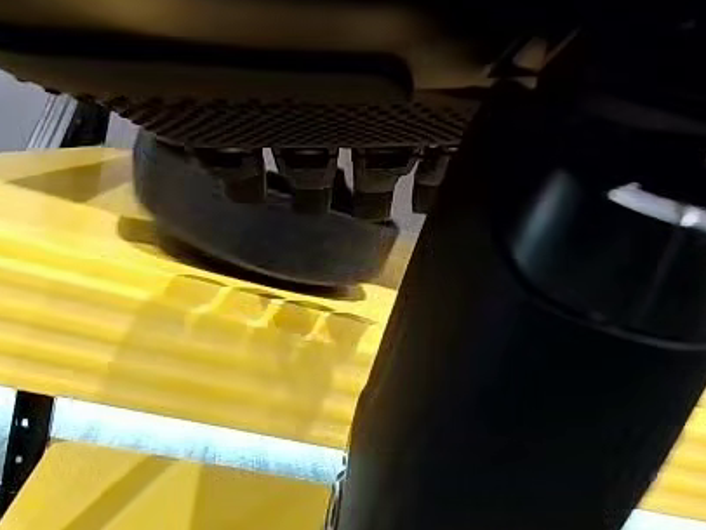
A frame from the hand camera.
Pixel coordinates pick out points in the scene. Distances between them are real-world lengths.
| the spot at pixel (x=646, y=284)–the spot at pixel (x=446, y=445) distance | 4cm |
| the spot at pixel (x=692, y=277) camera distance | 6cm |
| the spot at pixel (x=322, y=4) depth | 6cm |
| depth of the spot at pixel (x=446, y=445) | 8cm |
